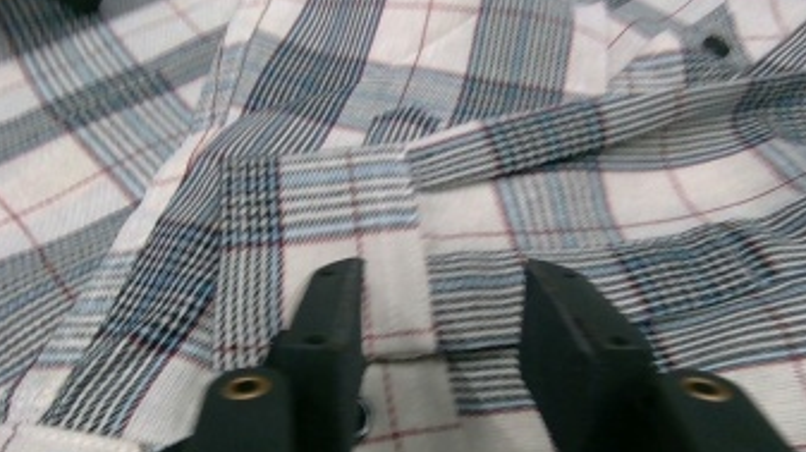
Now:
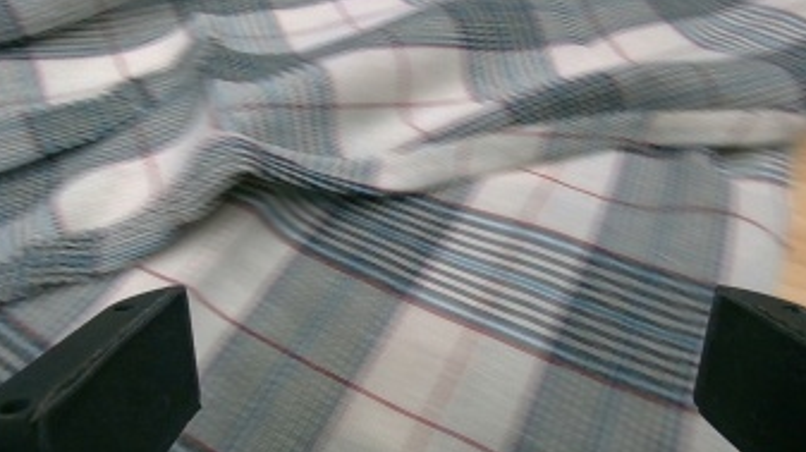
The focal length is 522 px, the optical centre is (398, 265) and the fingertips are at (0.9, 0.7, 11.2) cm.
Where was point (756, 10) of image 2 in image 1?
out of view
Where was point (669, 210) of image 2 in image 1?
out of view
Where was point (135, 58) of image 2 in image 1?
[693, 181]
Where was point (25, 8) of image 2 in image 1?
[614, 112]
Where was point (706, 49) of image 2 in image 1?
out of view
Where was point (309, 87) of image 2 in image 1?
out of view
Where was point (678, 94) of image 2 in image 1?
out of view
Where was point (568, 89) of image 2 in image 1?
out of view
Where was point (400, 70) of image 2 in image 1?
out of view
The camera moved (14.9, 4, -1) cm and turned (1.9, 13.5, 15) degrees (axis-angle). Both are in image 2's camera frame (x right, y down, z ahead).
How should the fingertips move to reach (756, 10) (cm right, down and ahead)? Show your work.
Match in image 1: out of view, so can't triangulate
Depth by eye: about 18.8 cm
Right of the camera: about 13.1 cm
Down from the camera: about -9.3 cm
From the fingertips = (right, down, depth) - fingertips = (13.1, -9.3, 18.8) - (0.9, 0.7, 11.2) = (12.2, -10.0, 7.6) cm
If I closed now, would that point be between the fingertips? no
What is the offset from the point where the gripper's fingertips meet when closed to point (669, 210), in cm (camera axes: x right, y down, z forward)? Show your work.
Match in image 1: out of view, so can't triangulate
Depth by eye: about 15.6 cm
Right of the camera = (x - centre x) * depth / focal length = (669 - 398) * 15.6 / 522 = 8.1 cm
Down from the camera = (y - centre y) * depth / focal length = (210 - 265) * 15.6 / 522 = -1.6 cm
From the fingertips = (right, down, depth) - fingertips = (8.1, -1.6, 15.6) - (0.9, 0.7, 11.2) = (7.2, -2.3, 4.4) cm
If I closed now, would that point be between the fingertips? no
